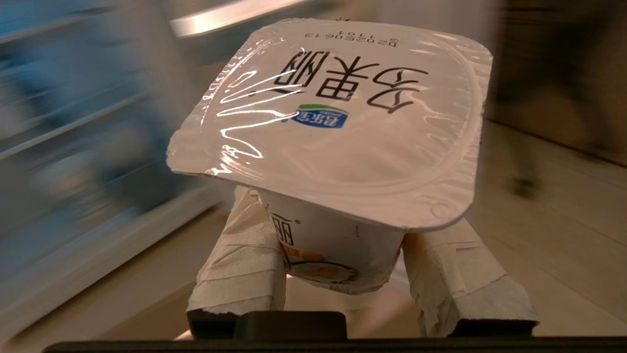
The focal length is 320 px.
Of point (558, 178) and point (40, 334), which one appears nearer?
point (40, 334)

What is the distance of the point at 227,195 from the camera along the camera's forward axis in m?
0.56

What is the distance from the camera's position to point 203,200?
0.53m

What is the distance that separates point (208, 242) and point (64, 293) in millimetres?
207

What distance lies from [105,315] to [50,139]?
0.951 ft

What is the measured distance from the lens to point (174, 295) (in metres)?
0.45

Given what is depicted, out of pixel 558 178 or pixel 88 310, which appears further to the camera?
pixel 558 178

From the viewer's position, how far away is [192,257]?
1.581 ft

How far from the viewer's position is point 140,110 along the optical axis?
496mm

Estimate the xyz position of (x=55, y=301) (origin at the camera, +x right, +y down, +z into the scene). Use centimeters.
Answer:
(-36.8, 17.6, 45.4)

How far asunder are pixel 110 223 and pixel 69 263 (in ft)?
0.24

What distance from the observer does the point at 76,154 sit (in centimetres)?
50.5

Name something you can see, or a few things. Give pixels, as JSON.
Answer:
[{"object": "cup", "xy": [338, 146]}]

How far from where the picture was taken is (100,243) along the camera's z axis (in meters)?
0.47

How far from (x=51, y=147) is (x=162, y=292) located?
299 mm

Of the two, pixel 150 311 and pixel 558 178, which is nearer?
pixel 150 311

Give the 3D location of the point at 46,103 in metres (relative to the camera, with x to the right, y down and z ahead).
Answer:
(-0.415, -0.116, 0.495)

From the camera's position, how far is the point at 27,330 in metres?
0.43
